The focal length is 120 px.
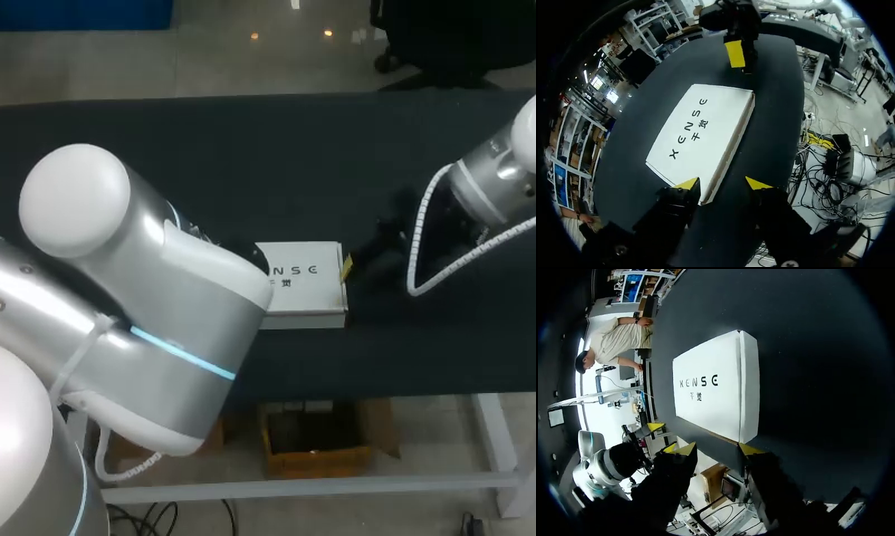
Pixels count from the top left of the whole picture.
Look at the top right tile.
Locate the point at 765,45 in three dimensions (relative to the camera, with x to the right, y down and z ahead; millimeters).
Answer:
(176, -368, 338)

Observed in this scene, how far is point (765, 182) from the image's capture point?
16.8 cm

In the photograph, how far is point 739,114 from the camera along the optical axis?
0.612 feet

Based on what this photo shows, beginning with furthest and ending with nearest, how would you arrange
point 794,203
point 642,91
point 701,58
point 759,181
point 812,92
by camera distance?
point 812,92 > point 794,203 > point 642,91 > point 701,58 > point 759,181

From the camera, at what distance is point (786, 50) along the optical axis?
0.300 meters

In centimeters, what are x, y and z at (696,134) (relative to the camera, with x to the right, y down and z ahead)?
(-4.1, -0.5, 19.2)

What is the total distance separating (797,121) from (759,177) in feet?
0.421

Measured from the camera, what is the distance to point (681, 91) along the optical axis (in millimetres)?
321

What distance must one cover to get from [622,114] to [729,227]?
2.034 ft

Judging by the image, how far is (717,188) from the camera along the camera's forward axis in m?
0.175

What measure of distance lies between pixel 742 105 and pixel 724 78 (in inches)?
5.92

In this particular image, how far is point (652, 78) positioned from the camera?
45.7 cm

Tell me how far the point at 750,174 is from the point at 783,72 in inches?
10.91

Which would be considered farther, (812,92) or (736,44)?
(812,92)

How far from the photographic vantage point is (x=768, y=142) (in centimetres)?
19.3

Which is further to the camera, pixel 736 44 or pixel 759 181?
pixel 759 181

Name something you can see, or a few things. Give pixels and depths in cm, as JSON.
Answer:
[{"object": "box", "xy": [699, 136], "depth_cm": 18.8}]

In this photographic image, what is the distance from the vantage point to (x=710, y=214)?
0.167m
